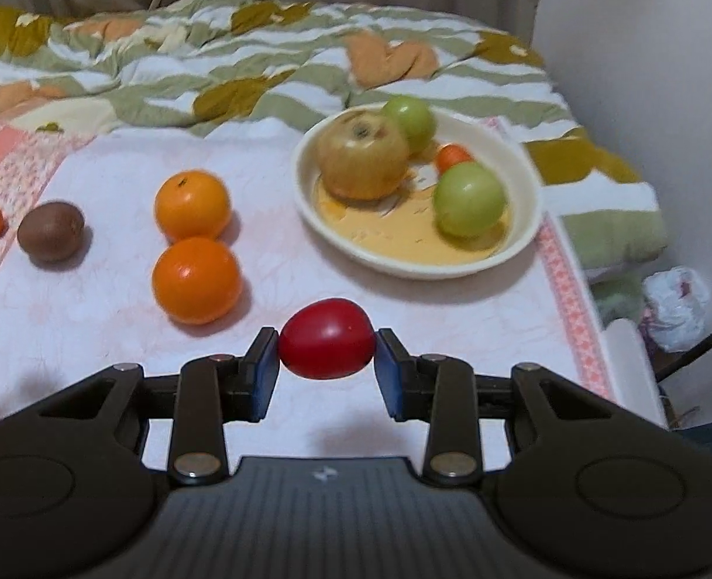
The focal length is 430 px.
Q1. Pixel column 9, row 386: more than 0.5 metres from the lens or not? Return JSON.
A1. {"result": false}

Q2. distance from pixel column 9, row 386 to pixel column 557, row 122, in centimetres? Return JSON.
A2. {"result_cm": 91.2}

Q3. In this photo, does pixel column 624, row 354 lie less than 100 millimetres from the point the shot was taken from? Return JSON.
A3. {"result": false}

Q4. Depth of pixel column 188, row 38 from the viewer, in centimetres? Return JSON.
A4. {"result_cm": 91.9}

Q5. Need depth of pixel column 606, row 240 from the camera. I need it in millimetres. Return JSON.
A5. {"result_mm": 509}

